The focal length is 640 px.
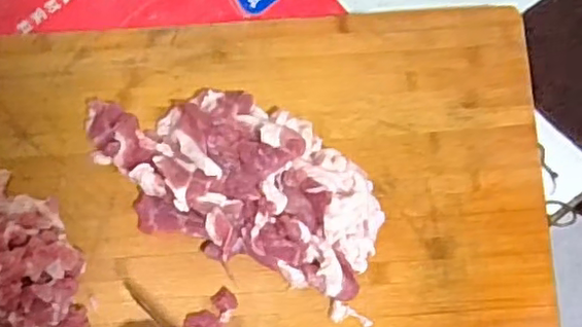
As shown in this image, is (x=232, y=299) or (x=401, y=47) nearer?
(x=232, y=299)

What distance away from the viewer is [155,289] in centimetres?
52.1

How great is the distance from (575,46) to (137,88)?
0.422 meters

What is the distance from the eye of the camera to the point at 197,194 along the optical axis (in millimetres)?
513

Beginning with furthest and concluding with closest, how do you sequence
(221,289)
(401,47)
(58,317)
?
(401,47) > (221,289) > (58,317)

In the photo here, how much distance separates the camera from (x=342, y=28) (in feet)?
1.940

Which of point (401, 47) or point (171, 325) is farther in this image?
point (401, 47)

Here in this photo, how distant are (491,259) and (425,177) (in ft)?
0.295

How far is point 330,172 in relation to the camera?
53.9cm

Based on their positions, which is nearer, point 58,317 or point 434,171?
point 58,317

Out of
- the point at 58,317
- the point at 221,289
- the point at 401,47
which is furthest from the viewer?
the point at 401,47

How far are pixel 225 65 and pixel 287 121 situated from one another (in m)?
0.077

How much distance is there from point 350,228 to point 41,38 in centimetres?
31.7

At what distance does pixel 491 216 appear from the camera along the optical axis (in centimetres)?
57.6

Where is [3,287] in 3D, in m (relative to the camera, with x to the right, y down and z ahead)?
(-0.222, 0.095, 0.462)

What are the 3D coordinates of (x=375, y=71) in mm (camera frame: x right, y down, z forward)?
(72, -80, 590)

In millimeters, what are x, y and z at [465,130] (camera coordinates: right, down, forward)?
(149, -27, 587)

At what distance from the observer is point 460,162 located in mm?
582

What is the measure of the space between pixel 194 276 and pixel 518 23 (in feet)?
1.198

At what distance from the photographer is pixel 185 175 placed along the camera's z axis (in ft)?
1.695

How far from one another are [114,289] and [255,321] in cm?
12.2

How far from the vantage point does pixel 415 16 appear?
60.5 cm

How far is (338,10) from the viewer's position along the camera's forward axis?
0.611 m
